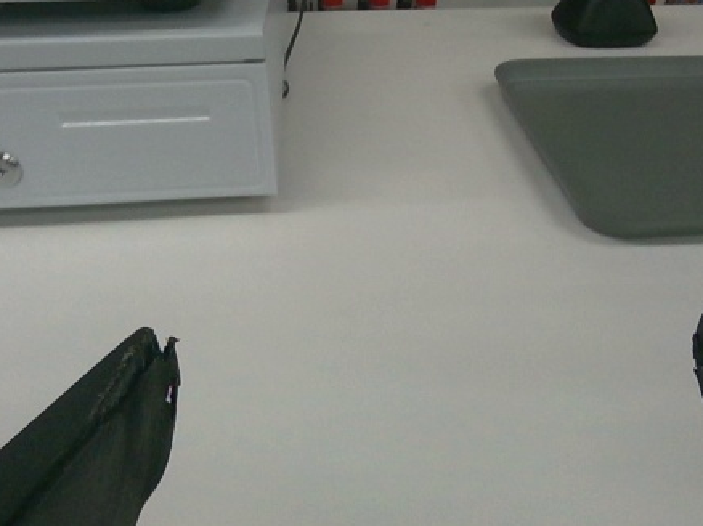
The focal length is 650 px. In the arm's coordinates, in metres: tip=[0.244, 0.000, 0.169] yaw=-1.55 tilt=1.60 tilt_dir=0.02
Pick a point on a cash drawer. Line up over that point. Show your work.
Cash drawer: pixel (58, 135)
Where the gripper would land: below the image
Gap right in the image ≈ -0.172 m
Gap up in the image ≈ 0.245 m
Image right, in the arm's axes = (cos(yaw), sin(yaw)) = (cos(-1.55), sin(-1.55)) = (0.021, -1.000)
Image up, in the arm's axes = (-sin(yaw), cos(yaw)) = (1.000, 0.021)
Move = gap right × image right + gap up × image up = -0.172 × (0.021, -1.000) + 0.245 × (1.000, 0.021) = (0.241, 0.177) m
New position = tip + move = (0.244, 0.000) + (0.241, 0.177) = (0.485, 0.177) m
Distance to move = √(0.241² + 0.177²) = 0.299 m
Lined up before moving (within 0.02 m)? 0.299 ≥ 0.02, so no
